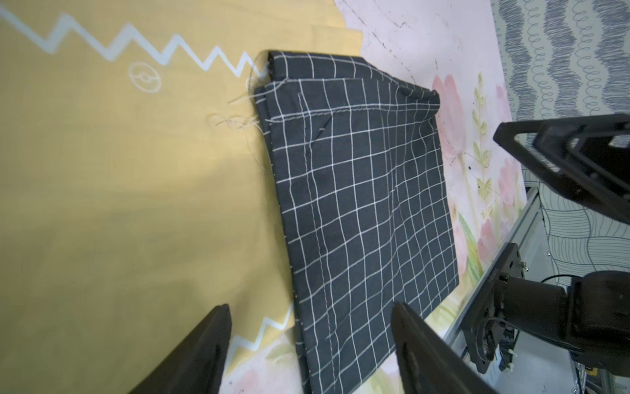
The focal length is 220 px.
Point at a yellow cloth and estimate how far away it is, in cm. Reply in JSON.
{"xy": [141, 229], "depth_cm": 10.0}
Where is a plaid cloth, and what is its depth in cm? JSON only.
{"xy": [348, 122], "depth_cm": 15.8}
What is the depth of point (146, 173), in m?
0.102
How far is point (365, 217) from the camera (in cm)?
16.6
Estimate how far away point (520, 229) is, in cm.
38.6
